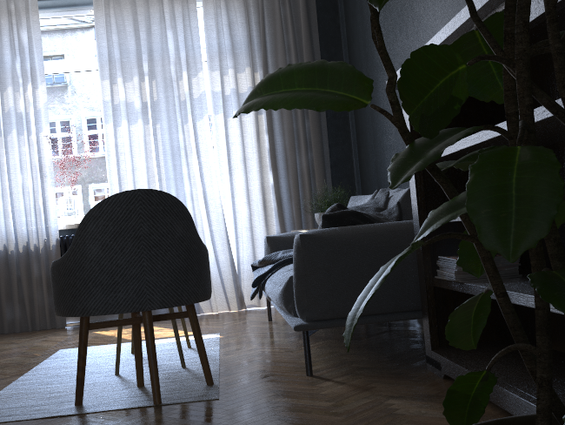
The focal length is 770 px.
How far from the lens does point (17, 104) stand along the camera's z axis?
6.19 metres

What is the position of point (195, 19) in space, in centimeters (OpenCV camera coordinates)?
(-72, -159, 638)

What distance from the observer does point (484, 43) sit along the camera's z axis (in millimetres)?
1108

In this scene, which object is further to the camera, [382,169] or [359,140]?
[359,140]

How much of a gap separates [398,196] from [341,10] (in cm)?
335

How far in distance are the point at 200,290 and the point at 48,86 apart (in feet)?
13.8

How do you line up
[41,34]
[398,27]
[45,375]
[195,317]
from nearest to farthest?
[195,317] < [45,375] < [398,27] < [41,34]

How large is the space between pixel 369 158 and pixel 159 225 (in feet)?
10.8

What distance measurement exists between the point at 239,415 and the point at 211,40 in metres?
4.37

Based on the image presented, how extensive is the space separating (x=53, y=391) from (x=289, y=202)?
3346 millimetres

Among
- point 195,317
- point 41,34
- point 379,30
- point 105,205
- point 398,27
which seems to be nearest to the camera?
point 379,30

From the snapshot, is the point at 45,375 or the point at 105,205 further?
the point at 45,375

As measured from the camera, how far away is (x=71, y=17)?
6.68 m

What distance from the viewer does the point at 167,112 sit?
20.7ft

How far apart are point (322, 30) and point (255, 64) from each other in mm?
710

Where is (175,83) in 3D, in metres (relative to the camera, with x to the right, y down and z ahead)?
(-0.88, -1.06, 6.34)

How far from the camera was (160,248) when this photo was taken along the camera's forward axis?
9.53 feet

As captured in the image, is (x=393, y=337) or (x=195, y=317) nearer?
(x=195, y=317)

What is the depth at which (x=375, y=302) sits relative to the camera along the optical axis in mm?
3132

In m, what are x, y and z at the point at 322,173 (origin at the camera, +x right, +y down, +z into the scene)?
(0.33, -0.32, 6.38)

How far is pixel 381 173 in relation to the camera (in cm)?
560

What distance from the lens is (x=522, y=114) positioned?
2.99 feet

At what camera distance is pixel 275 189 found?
20.8ft
